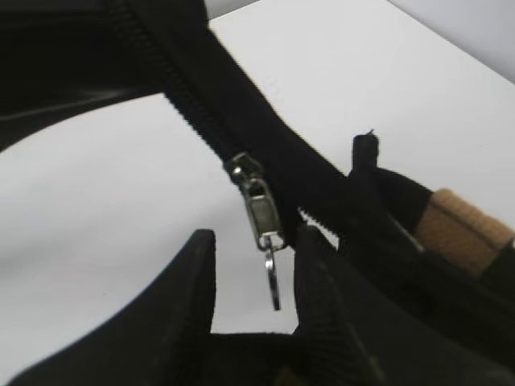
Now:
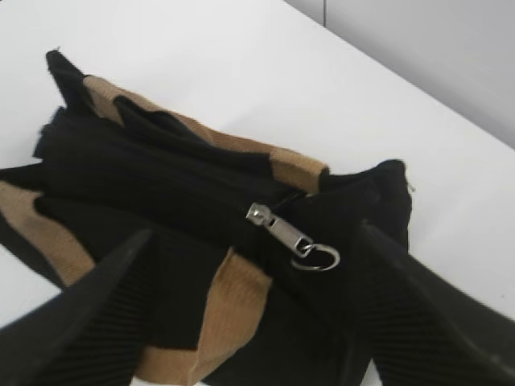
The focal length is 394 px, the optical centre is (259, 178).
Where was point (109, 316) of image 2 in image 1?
on the gripper
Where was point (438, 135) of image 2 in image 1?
out of view
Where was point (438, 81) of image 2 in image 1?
out of view
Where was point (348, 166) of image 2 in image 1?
out of view
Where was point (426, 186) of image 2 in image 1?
out of view
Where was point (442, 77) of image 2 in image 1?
out of view
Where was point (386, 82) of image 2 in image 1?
out of view
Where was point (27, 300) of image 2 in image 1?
out of view
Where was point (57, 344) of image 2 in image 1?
on the gripper
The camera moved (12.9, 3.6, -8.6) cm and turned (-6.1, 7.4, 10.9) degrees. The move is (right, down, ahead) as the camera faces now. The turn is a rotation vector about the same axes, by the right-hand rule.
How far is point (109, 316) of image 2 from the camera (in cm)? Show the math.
Match in image 1: it moves with the camera, so can't triangulate
Depth by eye: about 7.7 cm
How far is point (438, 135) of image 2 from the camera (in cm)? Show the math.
Match in image 1: out of view, so can't triangulate
Depth by eye: about 36.0 cm
